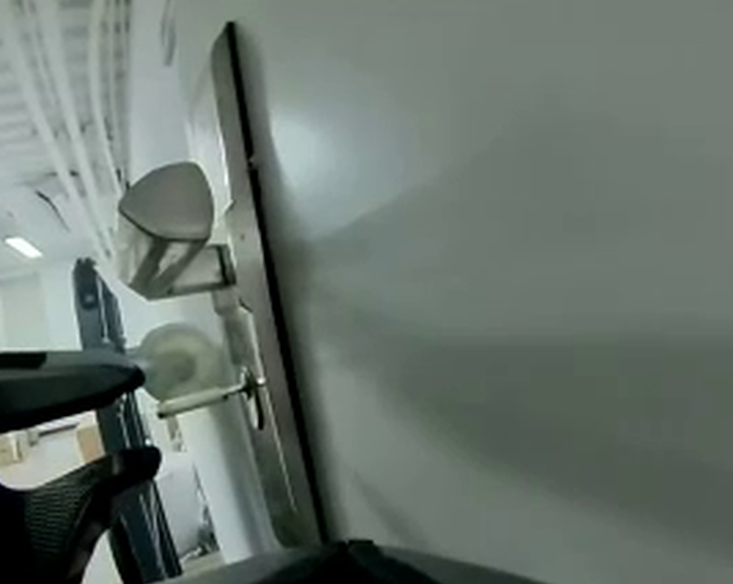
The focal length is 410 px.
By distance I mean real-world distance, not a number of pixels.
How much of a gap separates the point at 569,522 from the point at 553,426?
0.079 ft

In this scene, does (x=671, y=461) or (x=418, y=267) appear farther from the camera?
(x=418, y=267)

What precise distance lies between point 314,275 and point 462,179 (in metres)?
0.087

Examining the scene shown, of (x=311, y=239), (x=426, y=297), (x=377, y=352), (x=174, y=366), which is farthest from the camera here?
(x=174, y=366)

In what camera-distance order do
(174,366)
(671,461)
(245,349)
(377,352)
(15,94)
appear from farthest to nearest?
(15,94)
(174,366)
(245,349)
(377,352)
(671,461)

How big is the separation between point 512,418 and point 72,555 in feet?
0.677

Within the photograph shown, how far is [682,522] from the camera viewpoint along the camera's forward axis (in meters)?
0.061

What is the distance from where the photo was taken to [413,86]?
106 mm

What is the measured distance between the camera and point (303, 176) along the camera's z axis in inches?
6.49

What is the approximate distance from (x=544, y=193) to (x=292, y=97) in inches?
4.75

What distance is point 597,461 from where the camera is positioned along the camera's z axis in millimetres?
77

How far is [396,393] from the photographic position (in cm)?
13.5

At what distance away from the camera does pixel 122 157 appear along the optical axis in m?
2.666

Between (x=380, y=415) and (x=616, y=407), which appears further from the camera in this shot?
(x=380, y=415)

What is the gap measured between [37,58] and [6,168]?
5.875 feet

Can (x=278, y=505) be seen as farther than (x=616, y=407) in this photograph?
Yes

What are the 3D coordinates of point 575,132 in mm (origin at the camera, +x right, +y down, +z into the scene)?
(39, -31, 73)

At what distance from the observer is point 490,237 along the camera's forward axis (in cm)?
9.4

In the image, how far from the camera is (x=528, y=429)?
9.1 cm

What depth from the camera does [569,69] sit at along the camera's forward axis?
2.80 inches

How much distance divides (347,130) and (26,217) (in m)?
4.864

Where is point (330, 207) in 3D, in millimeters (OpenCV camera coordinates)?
(-13, -31, 151)

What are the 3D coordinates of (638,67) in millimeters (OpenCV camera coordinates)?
(46, -39, 61)
